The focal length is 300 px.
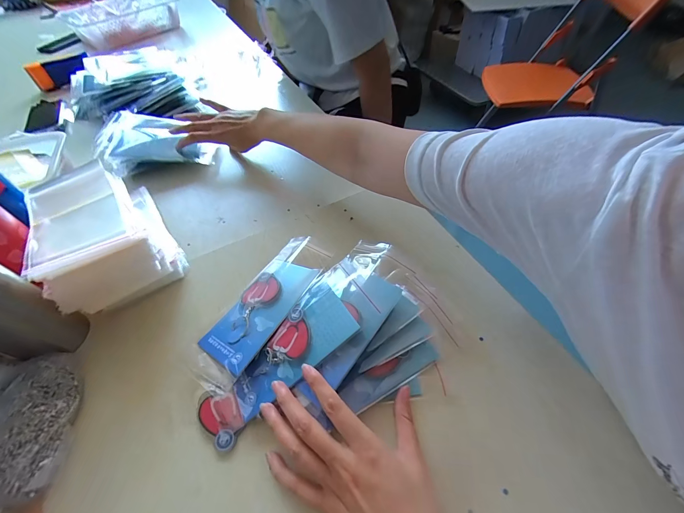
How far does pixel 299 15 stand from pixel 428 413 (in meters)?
0.861

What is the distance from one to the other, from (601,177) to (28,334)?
19.79 inches

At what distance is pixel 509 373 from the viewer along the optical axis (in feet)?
0.952

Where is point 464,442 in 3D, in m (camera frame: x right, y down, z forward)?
(0.108, 0.163, 0.263)

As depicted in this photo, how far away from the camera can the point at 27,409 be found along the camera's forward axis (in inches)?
10.85

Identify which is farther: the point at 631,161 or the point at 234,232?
the point at 234,232

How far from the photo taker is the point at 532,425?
10.36 inches

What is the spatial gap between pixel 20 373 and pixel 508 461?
0.462 meters

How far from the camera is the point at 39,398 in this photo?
28.4 centimetres

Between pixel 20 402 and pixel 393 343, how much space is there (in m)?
0.354

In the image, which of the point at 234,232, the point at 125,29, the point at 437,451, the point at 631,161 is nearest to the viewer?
the point at 631,161

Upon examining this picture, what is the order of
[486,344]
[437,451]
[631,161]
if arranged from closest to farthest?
[631,161] < [437,451] < [486,344]

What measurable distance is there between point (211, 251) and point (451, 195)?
31.7 centimetres

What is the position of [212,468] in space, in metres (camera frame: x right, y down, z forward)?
(-0.112, 0.185, 0.260)

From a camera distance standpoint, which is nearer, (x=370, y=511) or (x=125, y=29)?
(x=370, y=511)

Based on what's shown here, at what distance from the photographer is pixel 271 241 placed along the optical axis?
0.415m

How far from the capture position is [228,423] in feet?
0.912

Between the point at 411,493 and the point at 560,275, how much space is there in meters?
0.192

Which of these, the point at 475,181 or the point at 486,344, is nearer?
the point at 475,181

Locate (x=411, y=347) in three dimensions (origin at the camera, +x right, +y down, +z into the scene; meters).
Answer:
(0.069, 0.091, 0.298)

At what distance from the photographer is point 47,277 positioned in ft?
0.932

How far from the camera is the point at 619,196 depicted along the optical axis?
0.560 ft

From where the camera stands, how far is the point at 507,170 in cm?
22.3
